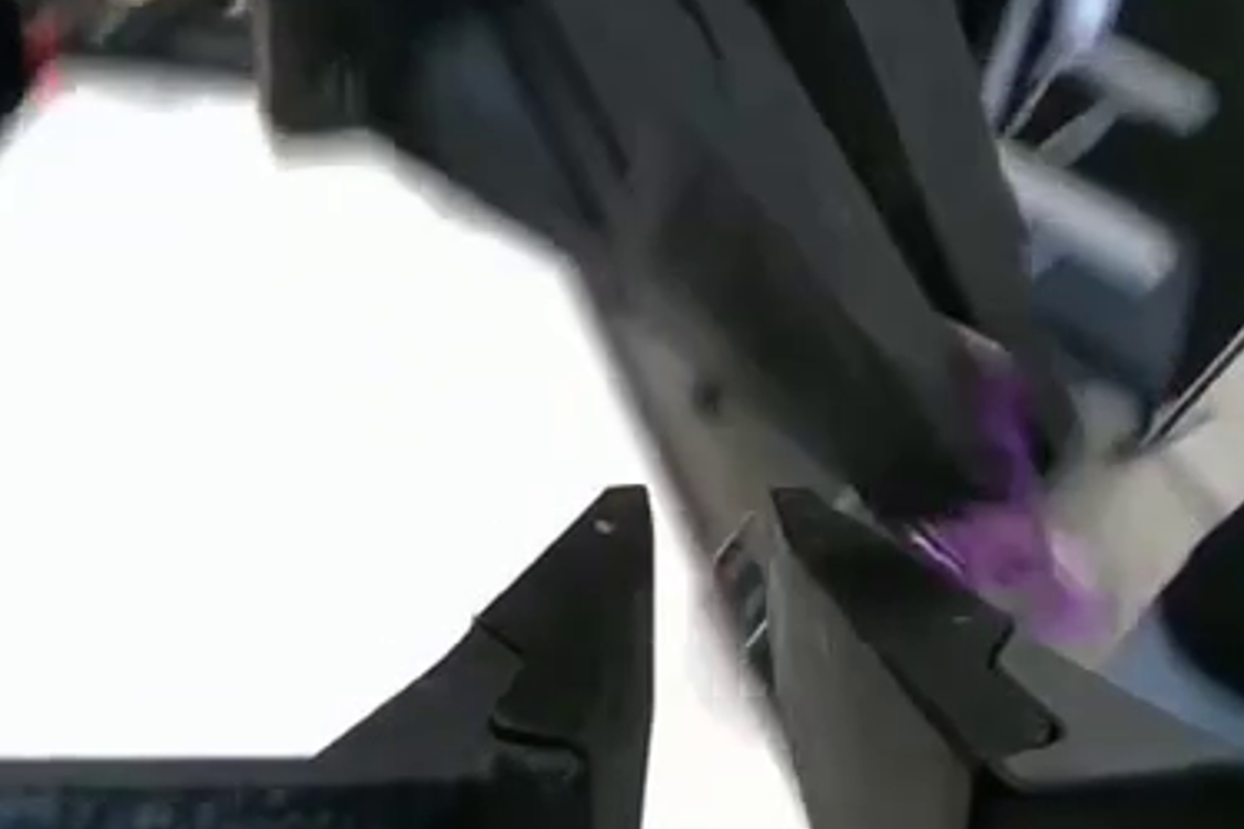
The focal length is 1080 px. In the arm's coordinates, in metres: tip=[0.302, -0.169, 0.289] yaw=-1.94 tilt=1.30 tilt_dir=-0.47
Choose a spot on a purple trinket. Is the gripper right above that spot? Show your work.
Purple trinket: at (1000, 532)
Where the gripper would land: (715, 536)
Gap right in the image ≈ 0.013 m
Gap up in the image ≈ -0.017 m
Image right, in the arm's axes = (cos(yaw), sin(yaw)) = (cos(-1.94), sin(-1.94)) = (-0.361, -0.933)
Image up, in the arm's axes = (-sin(yaw), cos(yaw)) = (0.933, -0.361)
Move = gap right × image right + gap up × image up = 0.013 × (-0.361, -0.933) + (-0.017) × (0.933, -0.361) = (-0.021, -0.006) m
New position = tip + move = (0.302, -0.169) + (-0.021, -0.006) = (0.281, -0.175) m
Length of the move = √((-0.021)² + (-0.006)²) = 0.022 m
Lined up (within 0.02 m)? 0.022 ≥ 0.02, so no
